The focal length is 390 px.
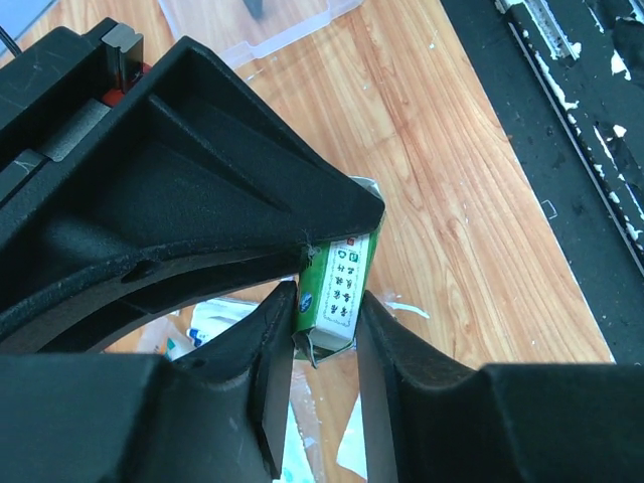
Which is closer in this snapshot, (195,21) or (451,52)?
(451,52)

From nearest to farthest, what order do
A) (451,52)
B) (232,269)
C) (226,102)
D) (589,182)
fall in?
(226,102) → (232,269) → (589,182) → (451,52)

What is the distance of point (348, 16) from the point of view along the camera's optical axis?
337 mm

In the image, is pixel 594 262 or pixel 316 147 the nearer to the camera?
pixel 594 262

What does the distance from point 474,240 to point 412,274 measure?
1.98 inches

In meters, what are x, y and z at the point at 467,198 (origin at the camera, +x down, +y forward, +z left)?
(-0.033, 0.281, -0.100)

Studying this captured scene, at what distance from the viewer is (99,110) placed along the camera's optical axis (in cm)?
10.5

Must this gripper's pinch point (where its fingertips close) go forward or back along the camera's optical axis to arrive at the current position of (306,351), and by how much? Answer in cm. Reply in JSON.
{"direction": "back", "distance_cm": 2.2}

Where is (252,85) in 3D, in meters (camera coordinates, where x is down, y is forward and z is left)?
(-0.154, 0.376, 0.073)

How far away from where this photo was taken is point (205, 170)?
4.33 inches

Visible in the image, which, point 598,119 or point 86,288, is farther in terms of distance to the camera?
point 598,119

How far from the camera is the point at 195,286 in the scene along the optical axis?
5.28 inches

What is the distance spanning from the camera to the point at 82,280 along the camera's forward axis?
3.03 inches

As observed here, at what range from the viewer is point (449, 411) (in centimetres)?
4.4

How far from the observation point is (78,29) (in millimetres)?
510

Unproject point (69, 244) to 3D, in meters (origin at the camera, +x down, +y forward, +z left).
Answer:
(0.000, 0.082, 0.054)

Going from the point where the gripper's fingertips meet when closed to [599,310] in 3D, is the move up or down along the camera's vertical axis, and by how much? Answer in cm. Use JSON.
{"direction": "down", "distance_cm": 2.3}

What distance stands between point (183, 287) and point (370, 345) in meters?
0.07

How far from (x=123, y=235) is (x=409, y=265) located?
23.0cm

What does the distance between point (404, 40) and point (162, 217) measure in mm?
284

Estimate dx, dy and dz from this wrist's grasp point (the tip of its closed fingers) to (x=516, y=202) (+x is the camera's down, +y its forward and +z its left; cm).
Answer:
(-4.7, 11.7, -12.9)

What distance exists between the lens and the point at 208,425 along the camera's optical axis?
5.1 centimetres

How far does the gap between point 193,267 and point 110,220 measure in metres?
0.02

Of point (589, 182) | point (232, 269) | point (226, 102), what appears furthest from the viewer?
point (589, 182)

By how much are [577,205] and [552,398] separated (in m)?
0.28

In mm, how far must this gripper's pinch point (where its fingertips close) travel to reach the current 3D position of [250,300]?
217

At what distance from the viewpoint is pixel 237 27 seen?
391mm
